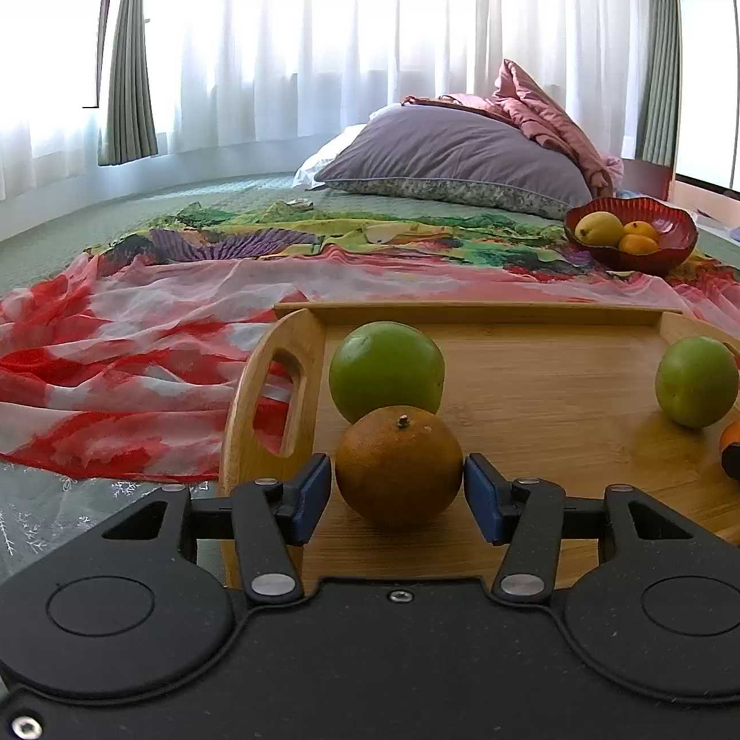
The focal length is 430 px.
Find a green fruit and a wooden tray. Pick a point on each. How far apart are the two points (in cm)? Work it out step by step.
Green fruit: pixel (386, 370), depth ≈ 19.7 cm
Wooden tray: pixel (545, 399), depth ≈ 25.6 cm
Offset across the image ≈ 10.0 cm
Depth offset = 25.6 - 19.7 = 5.9 cm
Straight-line distance = √(offset across the image² + depth offset²) = √(10.0² + 5.9²) = 11.6 cm
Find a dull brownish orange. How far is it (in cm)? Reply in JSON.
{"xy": [398, 467], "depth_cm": 14.9}
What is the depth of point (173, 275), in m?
0.429
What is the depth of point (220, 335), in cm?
32.2
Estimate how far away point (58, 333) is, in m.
0.304
